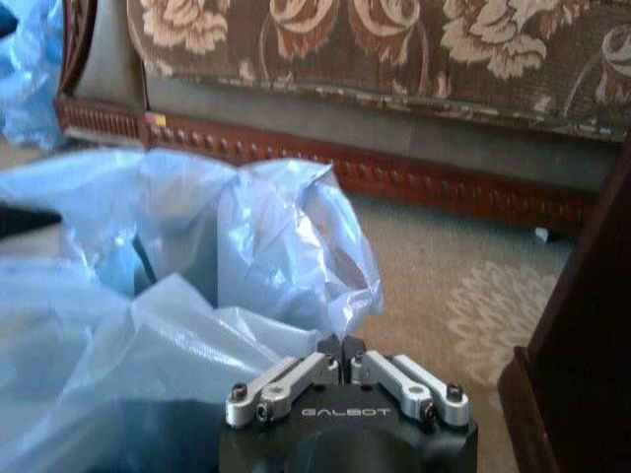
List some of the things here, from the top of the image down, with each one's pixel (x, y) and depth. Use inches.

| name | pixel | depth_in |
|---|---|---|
| brown floral sofa | [519, 111] | 23.9 |
| small white object | [543, 234] | 34.7 |
| dark wooden furniture | [565, 395] | 18.0 |

